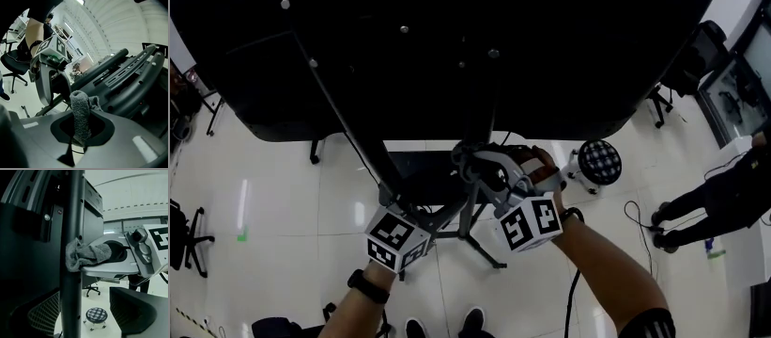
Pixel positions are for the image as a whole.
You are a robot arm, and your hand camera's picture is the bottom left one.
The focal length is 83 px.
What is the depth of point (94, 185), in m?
1.55
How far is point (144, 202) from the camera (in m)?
2.34
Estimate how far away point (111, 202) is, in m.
2.60
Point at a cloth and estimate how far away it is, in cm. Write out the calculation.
Position in the image: (86, 255)
Endpoints: (66, 255), (111, 255)
Apparent size = 111 - 66 = 45 px
Actual size ~ 7.1 cm
Distance = focal length * actual size / apparent size = 83 * 7.1 / 45 = 13.1 cm
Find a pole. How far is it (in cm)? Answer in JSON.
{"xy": [72, 307], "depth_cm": 15.1}
